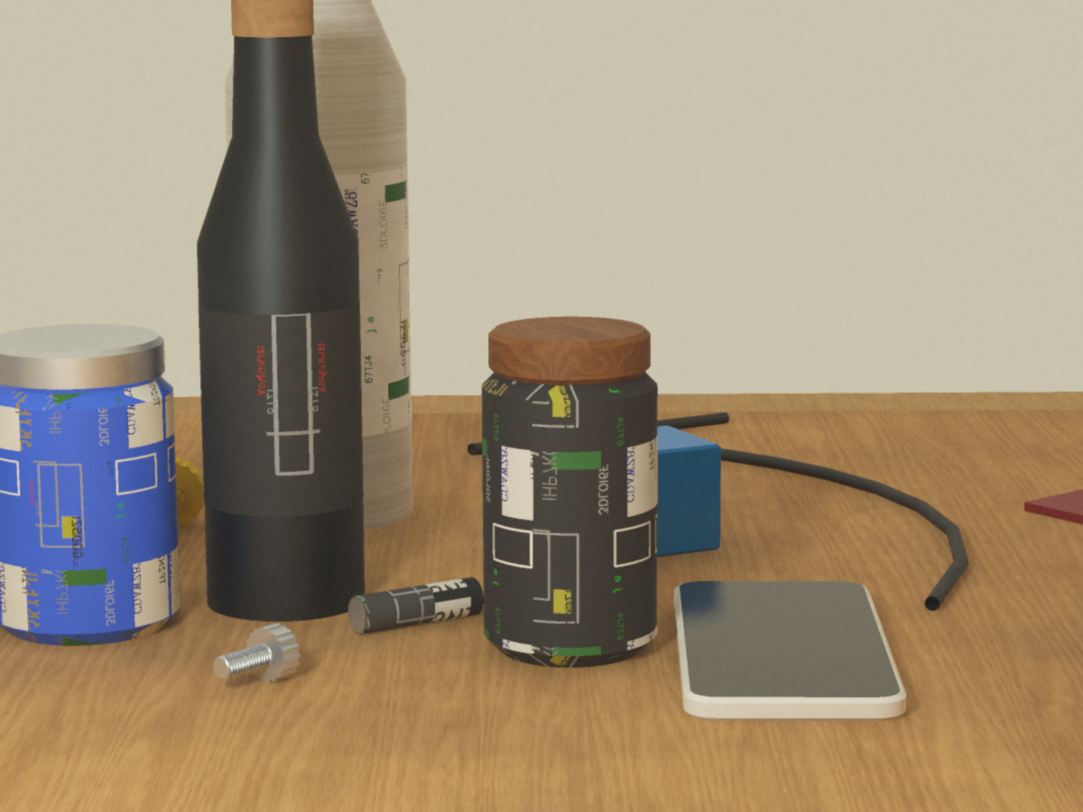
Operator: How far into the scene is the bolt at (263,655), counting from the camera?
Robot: ~95.4 centimetres
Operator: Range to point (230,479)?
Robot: ~103.1 centimetres
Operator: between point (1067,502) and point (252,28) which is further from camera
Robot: point (1067,502)
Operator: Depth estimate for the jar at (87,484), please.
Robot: ~98.9 centimetres
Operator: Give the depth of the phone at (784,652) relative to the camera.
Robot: ~96.3 centimetres
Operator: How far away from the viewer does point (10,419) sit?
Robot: ~99.0 centimetres
